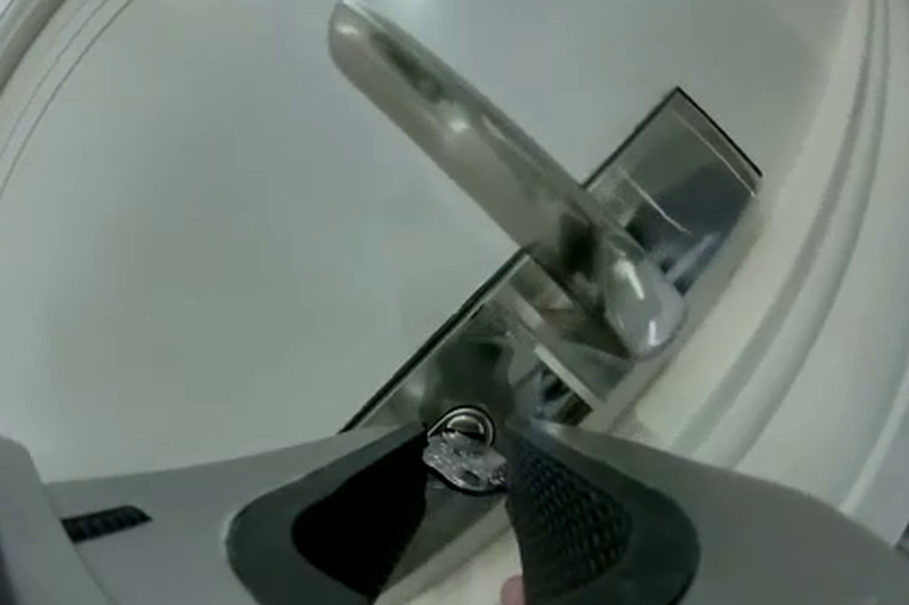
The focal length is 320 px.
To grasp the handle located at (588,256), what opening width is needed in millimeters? 20 mm
